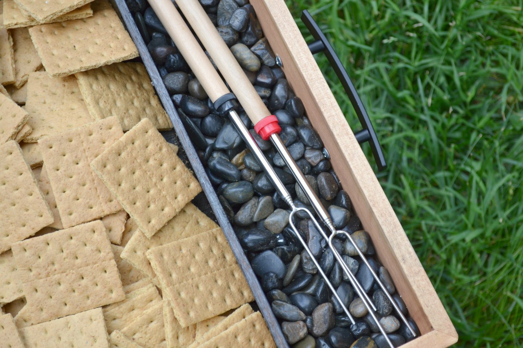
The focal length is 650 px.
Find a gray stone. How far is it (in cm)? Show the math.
Pixel: (323, 319)
Edge pixels: (318, 336), (327, 303)
Apparent span = √((327 − 318)² + (336 − 303)²) = 34 px
True span ≈ 2.4 cm
Depth = focal length × true span ÷ apparent span = 650 × 2.4 ÷ 34 = 45.9 cm
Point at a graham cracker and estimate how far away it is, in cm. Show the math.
Pixel: (146, 176)
Edge pixels: (121, 139), (172, 217)
Apparent span = √((172 − 121)² + (217 − 139)²) = 93 px
True span ≈ 6.8 cm
Depth = focal length × true span ÷ apparent span = 650 × 6.8 ÷ 93 = 47.5 cm
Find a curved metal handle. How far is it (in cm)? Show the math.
Pixel: (348, 88)
Edge pixels: (304, 10), (386, 166)
Apparent span = √((386 − 304)² + (166 − 10)²) = 176 px
True span ≈ 13.1 cm
Depth = focal length × true span ÷ apparent span = 650 × 13.1 ÷ 176 = 48.4 cm
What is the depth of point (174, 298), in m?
0.449
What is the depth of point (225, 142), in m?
0.474
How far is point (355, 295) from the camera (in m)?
0.467
